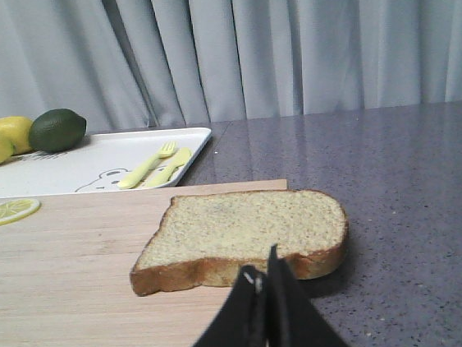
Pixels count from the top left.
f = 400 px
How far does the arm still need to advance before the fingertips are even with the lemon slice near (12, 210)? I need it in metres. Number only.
0.269
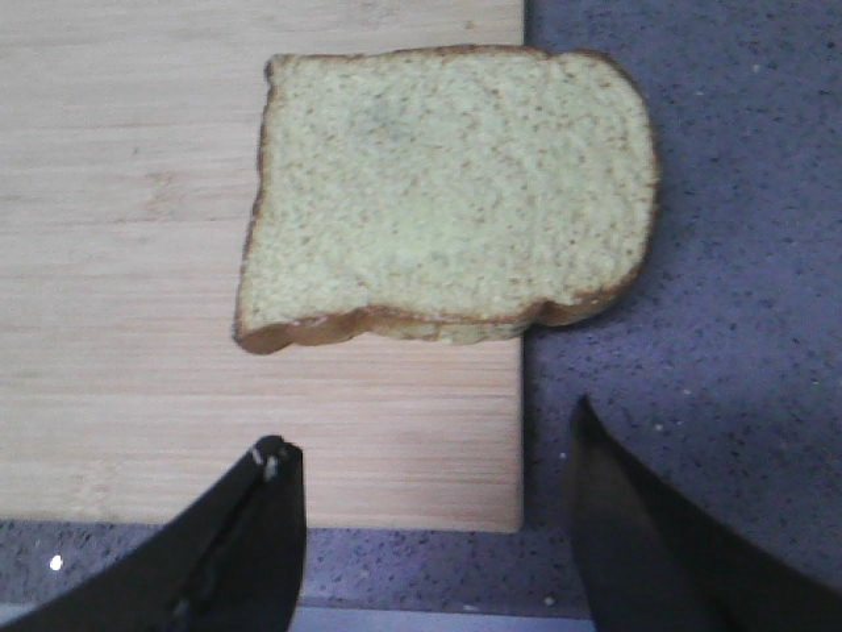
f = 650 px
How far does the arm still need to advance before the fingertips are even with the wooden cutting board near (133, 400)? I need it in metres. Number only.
0.104
